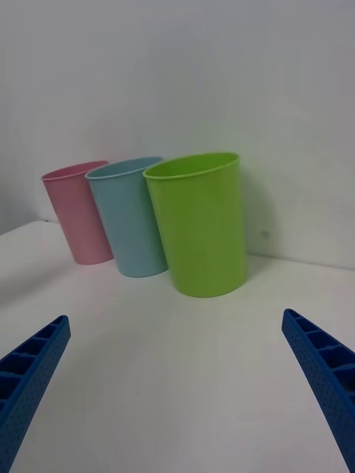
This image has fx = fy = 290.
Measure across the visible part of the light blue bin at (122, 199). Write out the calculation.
True size ≈ 25.8 cm
Edges: (123, 161), (128, 275)
Size in pixels = √((128 - 123)² + (275 - 161)²) = 114 px
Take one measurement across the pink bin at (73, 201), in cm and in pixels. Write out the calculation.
True size ≈ 26.2 cm
Edges: (74, 164), (80, 263)
Size in pixels = √((80 - 74)² + (263 - 164)²) = 99 px
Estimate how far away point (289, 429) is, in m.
0.292
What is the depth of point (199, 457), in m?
0.286
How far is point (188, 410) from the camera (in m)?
0.332
